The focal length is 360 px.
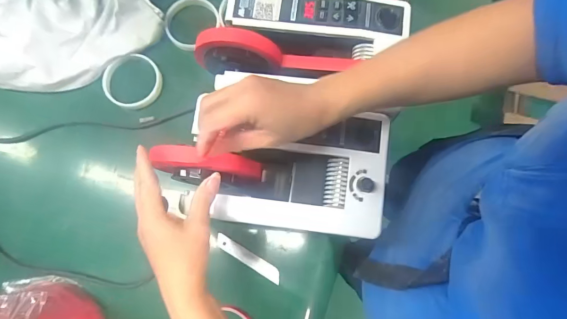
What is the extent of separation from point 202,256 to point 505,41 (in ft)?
0.975

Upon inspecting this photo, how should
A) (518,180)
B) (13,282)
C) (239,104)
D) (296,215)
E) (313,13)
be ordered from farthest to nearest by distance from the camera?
(13,282), (313,13), (296,215), (239,104), (518,180)

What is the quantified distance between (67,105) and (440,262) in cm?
54.8

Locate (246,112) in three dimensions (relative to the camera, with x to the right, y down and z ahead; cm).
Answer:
(-2.9, -3.7, 28.2)

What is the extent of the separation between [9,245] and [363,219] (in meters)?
0.484

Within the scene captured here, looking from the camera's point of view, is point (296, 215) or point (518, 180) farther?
point (296, 215)

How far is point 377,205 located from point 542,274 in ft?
0.598

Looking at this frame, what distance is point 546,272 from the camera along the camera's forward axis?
0.597 feet

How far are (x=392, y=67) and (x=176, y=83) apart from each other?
0.356 m

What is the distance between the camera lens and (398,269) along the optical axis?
40.5 cm

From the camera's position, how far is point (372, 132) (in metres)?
0.366

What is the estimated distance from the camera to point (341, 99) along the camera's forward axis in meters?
0.296

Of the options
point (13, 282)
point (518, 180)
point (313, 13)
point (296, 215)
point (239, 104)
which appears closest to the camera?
point (518, 180)

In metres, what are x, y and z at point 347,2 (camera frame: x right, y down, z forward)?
(0.071, -0.175, 0.399)

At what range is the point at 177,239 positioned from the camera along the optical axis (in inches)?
11.75

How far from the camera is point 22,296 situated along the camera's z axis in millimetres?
337

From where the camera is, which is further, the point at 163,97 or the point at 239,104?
the point at 163,97

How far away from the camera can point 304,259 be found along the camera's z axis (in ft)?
1.661

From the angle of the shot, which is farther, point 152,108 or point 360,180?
point 152,108

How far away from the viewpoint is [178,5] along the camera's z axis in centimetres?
55.3

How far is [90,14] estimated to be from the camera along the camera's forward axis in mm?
528

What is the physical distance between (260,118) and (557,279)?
8.25 inches

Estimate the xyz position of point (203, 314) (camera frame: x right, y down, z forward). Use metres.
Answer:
(-0.062, 0.122, 0.280)
